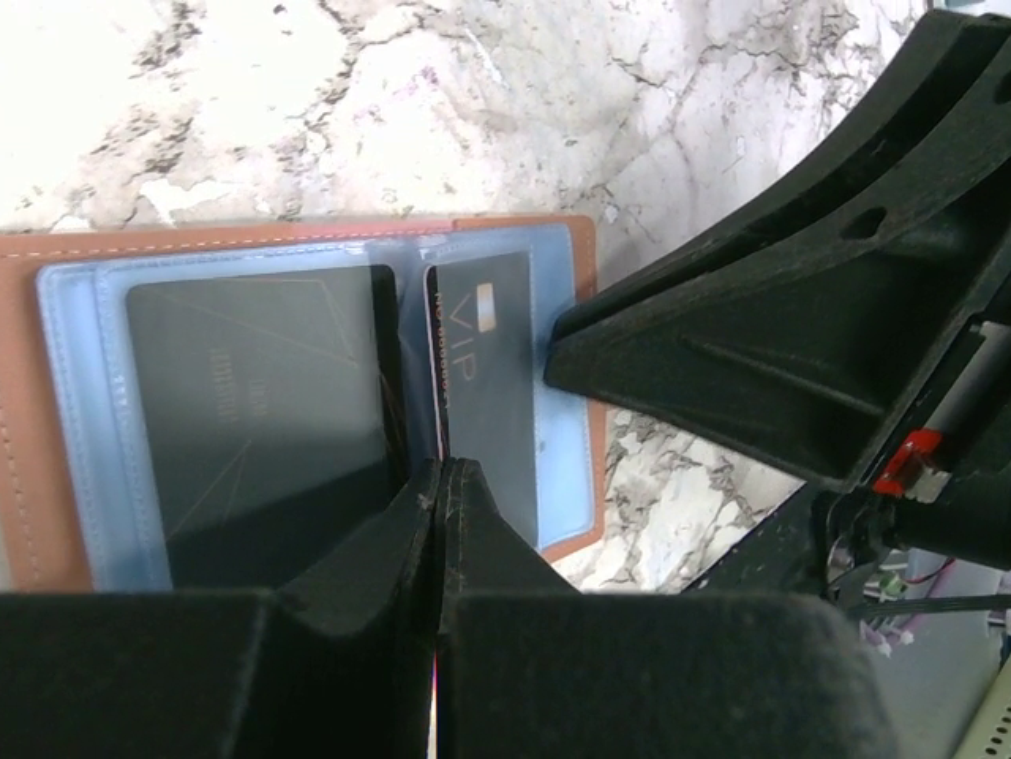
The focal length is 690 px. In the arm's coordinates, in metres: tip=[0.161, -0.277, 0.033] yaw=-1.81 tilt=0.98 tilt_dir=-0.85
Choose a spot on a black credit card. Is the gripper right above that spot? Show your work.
Black credit card: pixel (264, 348)
Going straight down, the gripper lands at: (397, 458)
Gap right in the image ≈ -0.031 m
Gap up in the image ≈ 0.027 m
Image right, in the arm's axes = (cos(yaw), sin(yaw)) = (cos(-1.81), sin(-1.81)) = (-0.237, -0.972)
Image up, in the arm's axes = (-sin(yaw), cos(yaw)) = (0.972, -0.237)
Move = gap right × image right + gap up × image up = -0.031 × (-0.237, -0.972) + 0.027 × (0.972, -0.237) = (0.034, 0.024) m
Target = tip + move = (0.161, -0.277) + (0.034, 0.024) = (0.195, -0.253) m
Distance to move = √(0.034² + 0.024²) = 0.042 m
Lined up (within 0.02 m)? 0.042 ≥ 0.02, so no
